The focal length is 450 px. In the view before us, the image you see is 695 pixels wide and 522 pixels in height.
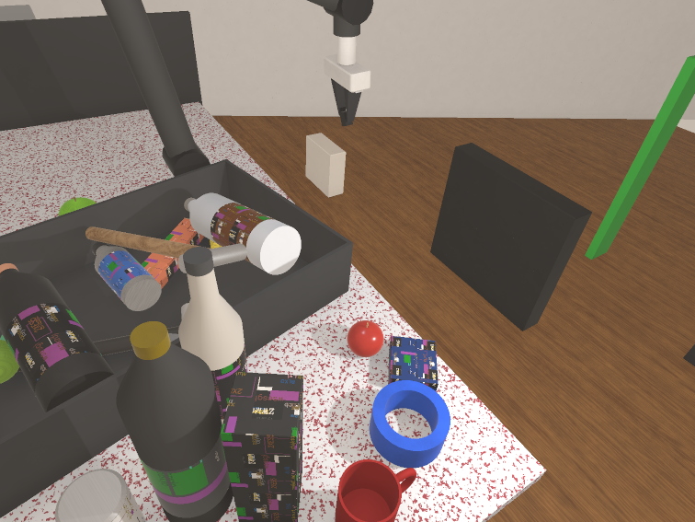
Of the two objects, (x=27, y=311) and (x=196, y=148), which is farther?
(x=196, y=148)

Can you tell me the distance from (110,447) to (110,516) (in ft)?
0.644

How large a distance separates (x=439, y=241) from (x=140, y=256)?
5.546 ft

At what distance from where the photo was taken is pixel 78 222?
0.844 meters

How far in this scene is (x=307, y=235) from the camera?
902 millimetres

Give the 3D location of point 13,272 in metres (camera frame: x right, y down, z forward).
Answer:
(-0.522, 0.019, 0.710)

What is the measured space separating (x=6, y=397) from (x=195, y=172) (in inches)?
20.59

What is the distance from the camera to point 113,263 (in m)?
0.769

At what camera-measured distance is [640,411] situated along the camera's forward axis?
178.2 cm

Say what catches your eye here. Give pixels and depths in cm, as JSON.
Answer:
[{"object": "hammer", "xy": [165, 246], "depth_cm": 72.2}, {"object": "bottle", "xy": [211, 326], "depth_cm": 52.6}]

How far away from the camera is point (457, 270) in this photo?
2306 millimetres

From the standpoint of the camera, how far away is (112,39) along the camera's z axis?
4.330 ft

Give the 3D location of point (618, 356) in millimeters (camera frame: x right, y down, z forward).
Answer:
(1179, 416, 1986)

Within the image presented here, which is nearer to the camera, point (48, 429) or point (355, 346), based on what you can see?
point (48, 429)

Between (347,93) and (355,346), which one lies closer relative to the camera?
(355,346)

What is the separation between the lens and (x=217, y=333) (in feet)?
1.742

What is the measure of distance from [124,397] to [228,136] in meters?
1.095

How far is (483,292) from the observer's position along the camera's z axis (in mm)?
2195
